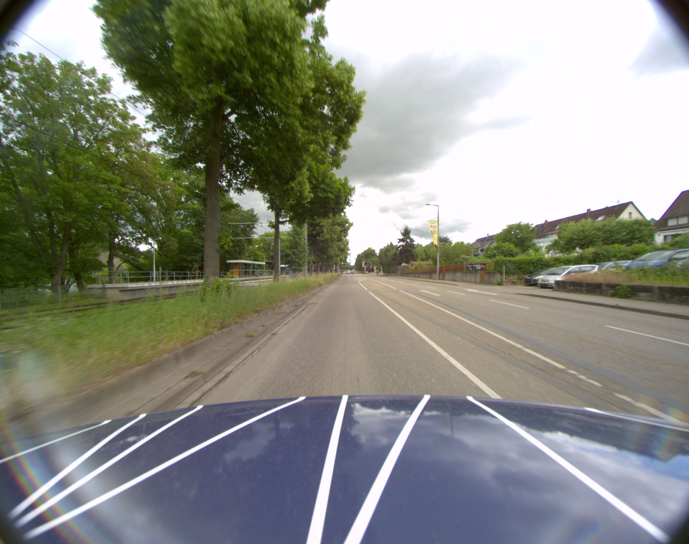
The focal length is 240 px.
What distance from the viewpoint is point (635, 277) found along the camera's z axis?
1126 cm

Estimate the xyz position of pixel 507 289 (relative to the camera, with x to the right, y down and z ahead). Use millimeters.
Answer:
(12313, 1130, 18393)

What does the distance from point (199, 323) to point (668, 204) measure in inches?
2425

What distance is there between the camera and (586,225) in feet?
82.7

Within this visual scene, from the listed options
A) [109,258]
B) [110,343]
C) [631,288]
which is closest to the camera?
[110,343]

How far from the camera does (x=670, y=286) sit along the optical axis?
9633 mm

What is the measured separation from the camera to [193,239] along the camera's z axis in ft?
91.5

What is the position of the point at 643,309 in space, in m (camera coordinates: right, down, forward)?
(10.75, 1.25, 8.73)

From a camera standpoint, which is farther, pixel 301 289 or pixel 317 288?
pixel 317 288

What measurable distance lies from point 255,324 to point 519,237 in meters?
63.9

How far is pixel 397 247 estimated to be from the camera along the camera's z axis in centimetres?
6566

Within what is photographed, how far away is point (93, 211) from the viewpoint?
16860 mm

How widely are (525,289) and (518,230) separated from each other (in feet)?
151

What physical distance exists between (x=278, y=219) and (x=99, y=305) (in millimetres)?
11310

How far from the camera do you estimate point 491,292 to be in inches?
677

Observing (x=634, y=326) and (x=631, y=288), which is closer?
(x=634, y=326)

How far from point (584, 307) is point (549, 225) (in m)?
64.0

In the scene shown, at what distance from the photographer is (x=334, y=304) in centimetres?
1277

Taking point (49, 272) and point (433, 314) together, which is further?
point (49, 272)

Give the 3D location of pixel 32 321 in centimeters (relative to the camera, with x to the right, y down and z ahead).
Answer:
(-1160, 172, 895)

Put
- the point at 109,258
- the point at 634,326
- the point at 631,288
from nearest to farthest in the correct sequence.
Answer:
the point at 634,326 → the point at 631,288 → the point at 109,258

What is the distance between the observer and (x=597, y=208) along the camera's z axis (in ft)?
159

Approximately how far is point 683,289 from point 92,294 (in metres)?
29.9
